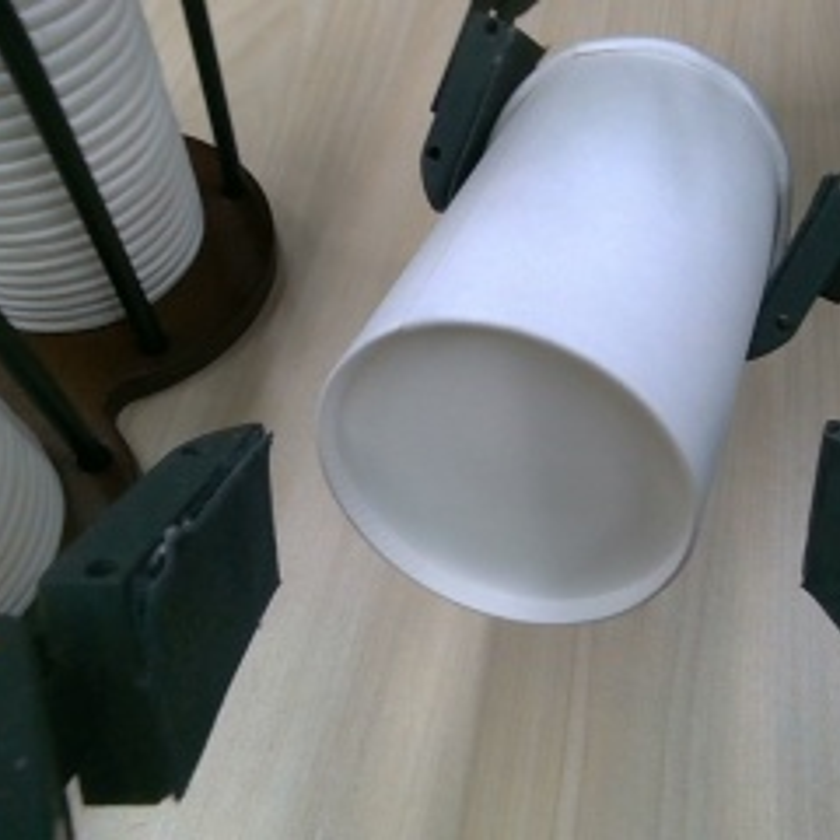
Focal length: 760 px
> I'm wondering whether the cup at pixel (526,397) is less wide than 1.4 in.
no
> Tell me how far into the scene the cup at pixel (526,397) sits, measured from the camera. Reply in plain English.
Depth: 3.7 in.
